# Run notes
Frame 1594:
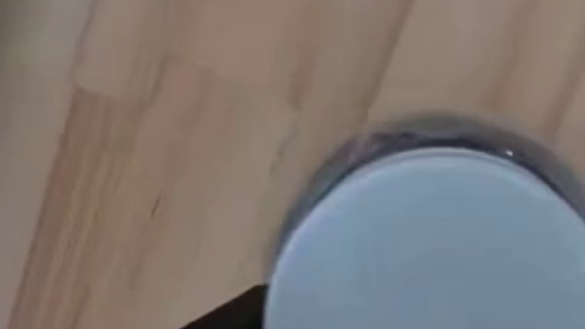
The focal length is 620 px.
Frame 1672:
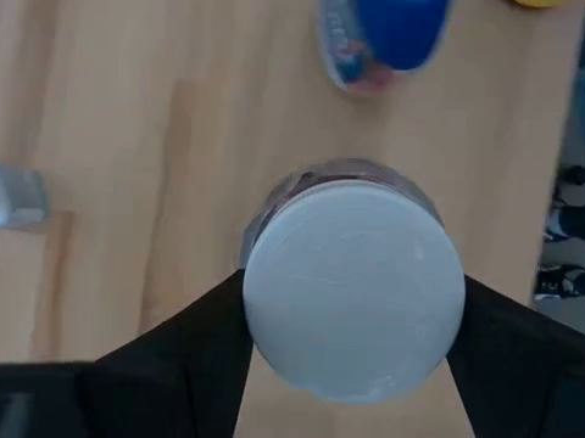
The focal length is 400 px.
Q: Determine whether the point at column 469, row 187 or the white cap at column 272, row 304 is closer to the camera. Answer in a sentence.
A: Of the white cap at column 272, row 304 and the point at column 469, row 187, the one nearer the lens is the white cap at column 272, row 304.
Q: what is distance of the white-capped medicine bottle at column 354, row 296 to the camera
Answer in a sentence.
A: The scene depth at the white-capped medicine bottle at column 354, row 296 is 3.3 inches.
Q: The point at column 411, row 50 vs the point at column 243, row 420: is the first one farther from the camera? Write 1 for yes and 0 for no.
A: 0
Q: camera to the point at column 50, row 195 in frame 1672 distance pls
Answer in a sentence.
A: The distance between the camera and the point at column 50, row 195 in frame 1672 comes out to 14.5 inches.
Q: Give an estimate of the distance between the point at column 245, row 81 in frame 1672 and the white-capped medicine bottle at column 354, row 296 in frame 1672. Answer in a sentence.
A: The white-capped medicine bottle at column 354, row 296 in frame 1672 lies at a distance from the point at column 245, row 81 in frame 1672 of about 13.2 inches.
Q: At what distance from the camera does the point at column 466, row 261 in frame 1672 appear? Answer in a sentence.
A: The distance from the camera to the point at column 466, row 261 in frame 1672 is 9.8 inches.
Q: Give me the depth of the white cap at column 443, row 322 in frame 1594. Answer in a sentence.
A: The distance between the lens and the white cap at column 443, row 322 in frame 1594 is 3.1 inches.
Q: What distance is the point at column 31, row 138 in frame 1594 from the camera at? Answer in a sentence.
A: In camera coordinates, the point at column 31, row 138 in frame 1594 has a depth of 8.8 inches.
